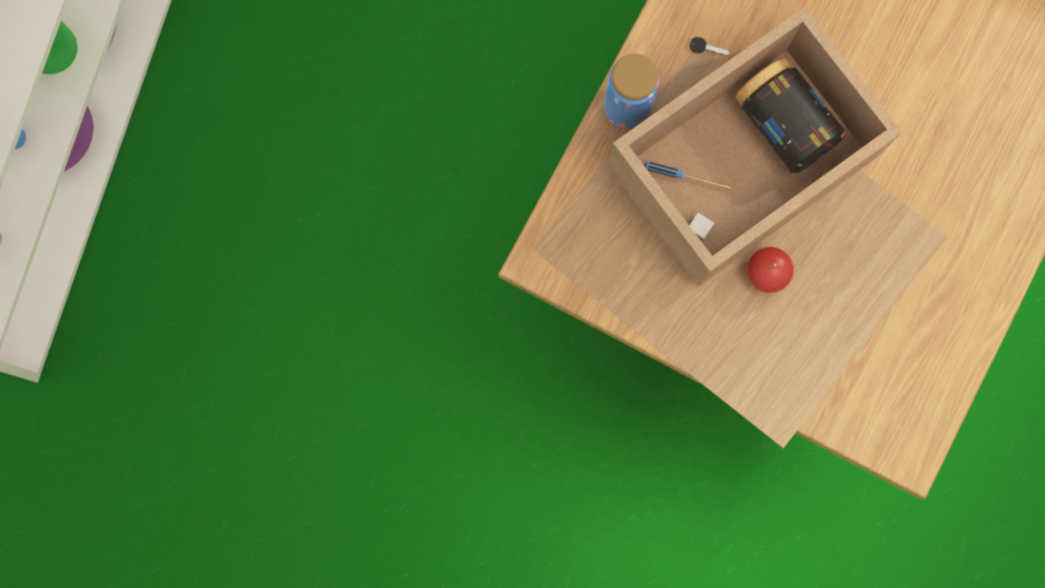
- lens-to-cube located at <701, 226> distance (metres): 1.96
- the key located at <703, 46> depth value (metres): 2.02
- depth at the screwdriver located at <675, 173> (metres): 1.99
- range to point <754, 274> (metres): 1.94
- far object point <719, 217> vs point <633, 10>: point <633, 10>
